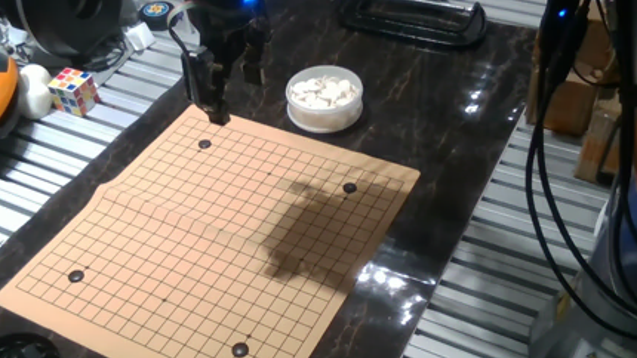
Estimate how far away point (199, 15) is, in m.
0.719
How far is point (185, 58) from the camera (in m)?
0.728
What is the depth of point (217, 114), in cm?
79.4
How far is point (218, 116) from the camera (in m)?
0.798
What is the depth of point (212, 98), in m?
0.773
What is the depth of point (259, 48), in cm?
82.4
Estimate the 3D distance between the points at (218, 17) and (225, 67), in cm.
6.2
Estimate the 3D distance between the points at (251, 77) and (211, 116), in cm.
9.6
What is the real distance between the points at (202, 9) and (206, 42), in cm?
3.9
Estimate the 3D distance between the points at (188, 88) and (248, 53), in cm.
11.7
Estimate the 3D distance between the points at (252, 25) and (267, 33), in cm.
2.0
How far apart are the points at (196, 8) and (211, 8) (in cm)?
1.8
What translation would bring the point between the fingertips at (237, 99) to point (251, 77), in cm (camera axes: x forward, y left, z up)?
2.2, -1.4, 3.3
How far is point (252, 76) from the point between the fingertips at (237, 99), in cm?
4.2
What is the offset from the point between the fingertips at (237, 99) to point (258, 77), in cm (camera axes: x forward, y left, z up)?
1.6, -2.4, 3.1
